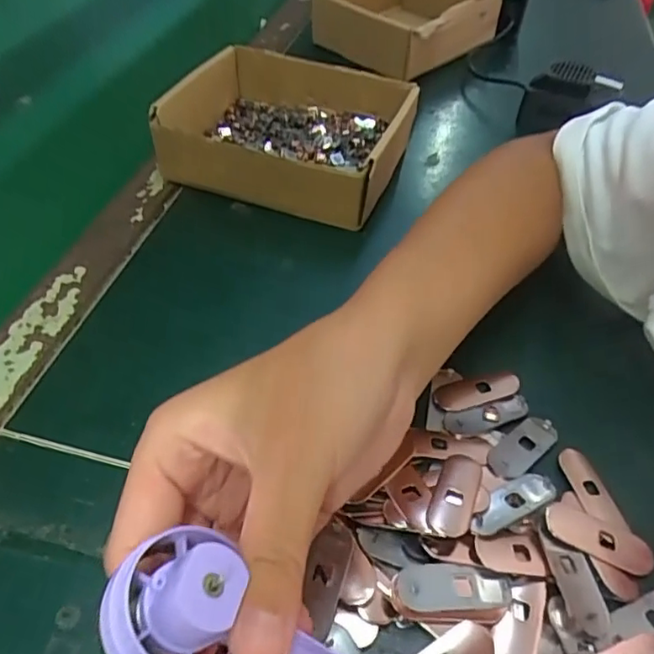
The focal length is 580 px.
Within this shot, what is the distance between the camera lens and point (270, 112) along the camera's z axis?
491mm

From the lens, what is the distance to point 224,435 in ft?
0.592

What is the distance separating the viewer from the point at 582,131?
1.069 feet

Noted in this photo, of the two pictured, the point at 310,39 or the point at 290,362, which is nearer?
the point at 290,362

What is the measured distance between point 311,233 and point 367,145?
95 millimetres

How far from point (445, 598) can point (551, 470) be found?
91mm

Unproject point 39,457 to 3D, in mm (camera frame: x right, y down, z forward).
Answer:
(-141, 64, 283)

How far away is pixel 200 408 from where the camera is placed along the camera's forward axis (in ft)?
0.605

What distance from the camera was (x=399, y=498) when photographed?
0.264 m

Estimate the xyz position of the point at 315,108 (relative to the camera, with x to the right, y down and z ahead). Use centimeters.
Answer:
(-1.0, -18.6, 48.9)

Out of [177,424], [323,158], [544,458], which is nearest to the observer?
[177,424]

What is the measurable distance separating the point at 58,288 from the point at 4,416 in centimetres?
9.5

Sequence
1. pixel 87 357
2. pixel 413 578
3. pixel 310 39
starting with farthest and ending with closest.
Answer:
pixel 310 39 > pixel 87 357 > pixel 413 578

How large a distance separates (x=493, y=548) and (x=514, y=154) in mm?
228

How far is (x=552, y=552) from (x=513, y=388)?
0.093 m

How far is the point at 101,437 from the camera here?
0.291 meters

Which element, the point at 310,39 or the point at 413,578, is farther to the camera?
the point at 310,39

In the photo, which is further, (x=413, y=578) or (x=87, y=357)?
(x=87, y=357)

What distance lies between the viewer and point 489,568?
0.809ft

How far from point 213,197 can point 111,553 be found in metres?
0.307

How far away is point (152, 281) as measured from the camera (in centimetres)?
37.1

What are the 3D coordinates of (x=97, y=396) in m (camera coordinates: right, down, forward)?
(-0.123, 0.037, 0.308)

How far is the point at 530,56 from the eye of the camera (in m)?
0.791
